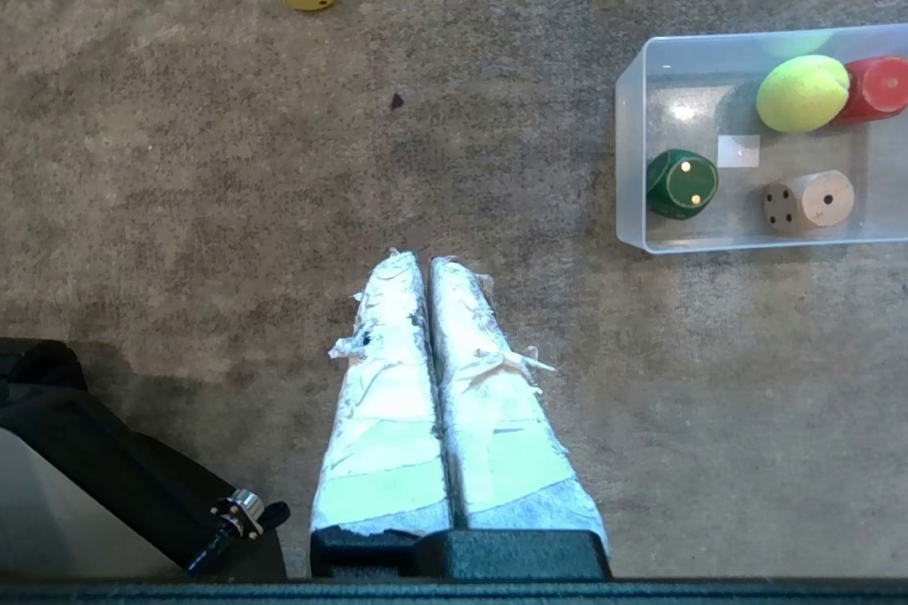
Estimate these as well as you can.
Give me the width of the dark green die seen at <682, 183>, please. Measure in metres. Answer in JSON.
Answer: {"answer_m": 0.061}
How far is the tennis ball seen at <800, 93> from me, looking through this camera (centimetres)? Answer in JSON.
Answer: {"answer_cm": 46.9}
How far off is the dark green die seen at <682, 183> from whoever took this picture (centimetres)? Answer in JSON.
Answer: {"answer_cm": 47.6}
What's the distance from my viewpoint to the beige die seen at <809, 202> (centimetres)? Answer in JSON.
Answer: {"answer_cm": 48.0}
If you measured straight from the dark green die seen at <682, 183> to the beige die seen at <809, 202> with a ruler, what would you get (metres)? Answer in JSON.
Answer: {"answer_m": 0.117}
